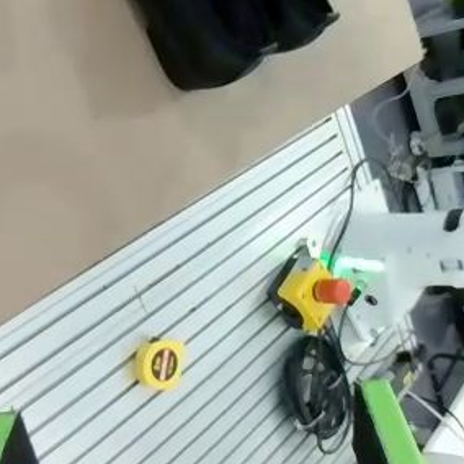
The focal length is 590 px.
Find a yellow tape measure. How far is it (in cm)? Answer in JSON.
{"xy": [157, 363], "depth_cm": 68.8}
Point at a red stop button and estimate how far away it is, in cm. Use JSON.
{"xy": [322, 291], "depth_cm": 79.8}
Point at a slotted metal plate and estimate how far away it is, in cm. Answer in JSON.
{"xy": [198, 317], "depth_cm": 75.4}
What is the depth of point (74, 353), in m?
0.636
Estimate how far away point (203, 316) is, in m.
0.759
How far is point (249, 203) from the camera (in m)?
0.816
